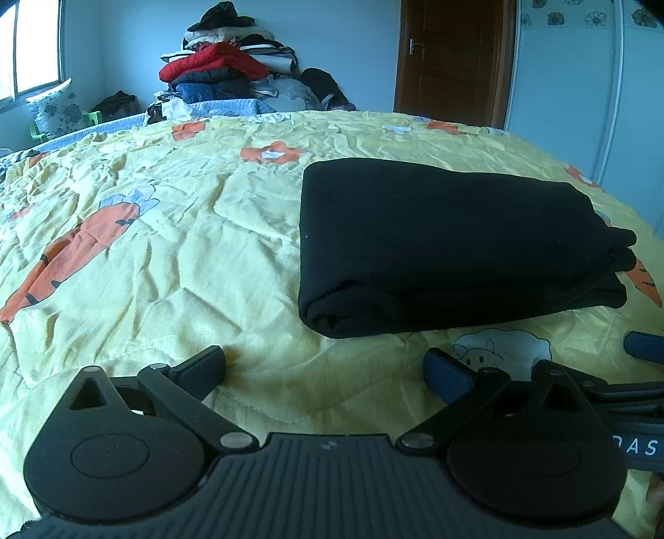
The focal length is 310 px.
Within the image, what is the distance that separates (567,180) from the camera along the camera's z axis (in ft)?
1.37

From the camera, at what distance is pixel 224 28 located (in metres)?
1.51

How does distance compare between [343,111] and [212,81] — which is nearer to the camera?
[343,111]

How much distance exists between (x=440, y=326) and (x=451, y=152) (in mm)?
404

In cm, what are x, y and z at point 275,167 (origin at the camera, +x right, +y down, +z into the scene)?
(-6.9, -14.0, 36.8)

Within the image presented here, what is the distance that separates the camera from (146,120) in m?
0.79

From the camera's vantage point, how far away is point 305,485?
0.05 metres

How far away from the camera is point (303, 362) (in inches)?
5.75

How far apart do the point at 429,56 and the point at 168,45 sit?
2221mm

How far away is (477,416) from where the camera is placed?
6.8 cm

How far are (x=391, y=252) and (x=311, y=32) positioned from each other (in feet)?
8.51

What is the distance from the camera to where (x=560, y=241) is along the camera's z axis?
0.631ft

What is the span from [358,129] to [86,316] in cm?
54.2

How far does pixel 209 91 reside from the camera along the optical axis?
4.935 feet

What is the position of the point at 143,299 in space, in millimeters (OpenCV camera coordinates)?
(-122, 14, 176)

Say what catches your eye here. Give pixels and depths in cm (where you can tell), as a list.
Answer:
- brown door (452, 58): 192.2 cm
- white wardrobe (589, 83)
- yellow bedspread (166, 232): 24.1 cm
- floral pillow (56, 108)

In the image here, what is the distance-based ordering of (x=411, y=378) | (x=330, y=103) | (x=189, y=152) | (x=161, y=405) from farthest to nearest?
(x=330, y=103)
(x=189, y=152)
(x=411, y=378)
(x=161, y=405)

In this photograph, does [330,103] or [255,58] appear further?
[330,103]
